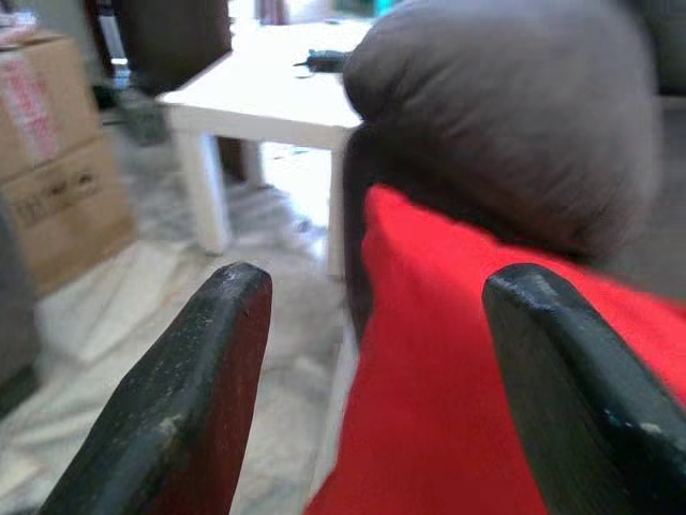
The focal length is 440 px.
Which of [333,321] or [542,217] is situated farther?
[333,321]

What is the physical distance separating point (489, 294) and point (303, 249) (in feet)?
2.864

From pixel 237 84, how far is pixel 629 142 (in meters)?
0.665

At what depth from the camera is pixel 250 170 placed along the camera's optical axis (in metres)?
1.111

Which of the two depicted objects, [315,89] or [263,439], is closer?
[263,439]

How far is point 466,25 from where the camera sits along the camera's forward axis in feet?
1.018

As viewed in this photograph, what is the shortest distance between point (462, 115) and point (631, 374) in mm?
270

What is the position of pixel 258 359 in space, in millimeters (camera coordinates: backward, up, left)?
(-93, -23, 19)

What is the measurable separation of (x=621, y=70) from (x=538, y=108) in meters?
0.117

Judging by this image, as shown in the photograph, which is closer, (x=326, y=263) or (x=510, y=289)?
(x=510, y=289)

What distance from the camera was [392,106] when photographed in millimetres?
325

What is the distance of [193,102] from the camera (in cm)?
72.8

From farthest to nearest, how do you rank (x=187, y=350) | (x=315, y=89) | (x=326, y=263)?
1. (x=326, y=263)
2. (x=315, y=89)
3. (x=187, y=350)

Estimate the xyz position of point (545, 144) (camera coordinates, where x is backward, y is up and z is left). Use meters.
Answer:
(-0.289, 0.074, -0.134)

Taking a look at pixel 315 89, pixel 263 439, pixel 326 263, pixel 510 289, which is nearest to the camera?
pixel 510 289

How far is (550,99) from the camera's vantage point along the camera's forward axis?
0.288m

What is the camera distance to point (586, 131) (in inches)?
11.32

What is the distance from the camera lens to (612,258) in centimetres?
34.7

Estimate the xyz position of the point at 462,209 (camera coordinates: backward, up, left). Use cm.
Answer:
(-35.4, 3.6, -9.6)

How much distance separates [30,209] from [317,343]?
55.8 centimetres

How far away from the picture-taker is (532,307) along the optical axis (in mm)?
78

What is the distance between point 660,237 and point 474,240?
0.620 ft

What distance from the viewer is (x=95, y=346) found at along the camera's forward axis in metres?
0.764
